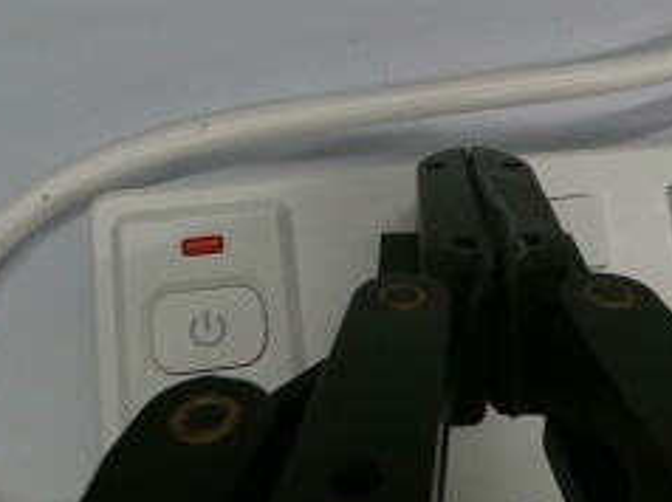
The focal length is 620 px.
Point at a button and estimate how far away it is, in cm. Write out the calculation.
Position in the image: (207, 320)
Opposite edges: (152, 334), (265, 325)
Size in the image = sqrt((265 - 152)**2 + (334 - 325)**2) = 113 px
Actual size ~ 1.8 cm
Depth = focal length * actual size / size in the image = 620 * 1.8 / 113 = 9.9 cm
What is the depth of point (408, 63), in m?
0.142
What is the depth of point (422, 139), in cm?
14.0
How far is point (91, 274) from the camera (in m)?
0.101
